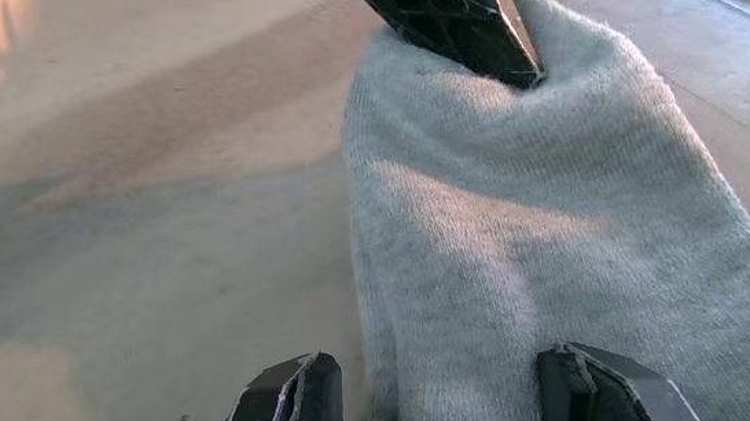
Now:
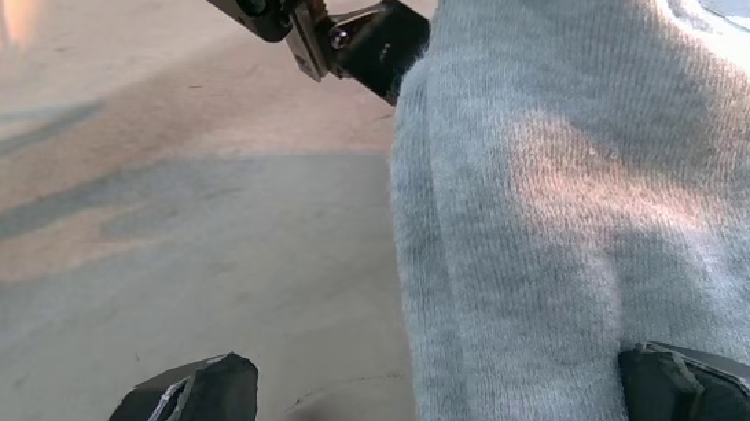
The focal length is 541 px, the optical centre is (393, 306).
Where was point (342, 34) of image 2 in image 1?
moved
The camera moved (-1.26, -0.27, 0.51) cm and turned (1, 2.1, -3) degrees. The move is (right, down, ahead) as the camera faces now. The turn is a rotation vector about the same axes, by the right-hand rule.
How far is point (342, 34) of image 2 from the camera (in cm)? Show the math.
Same point in image 1: it moved, so can't triangulate
Estimated depth: about 15.9 cm
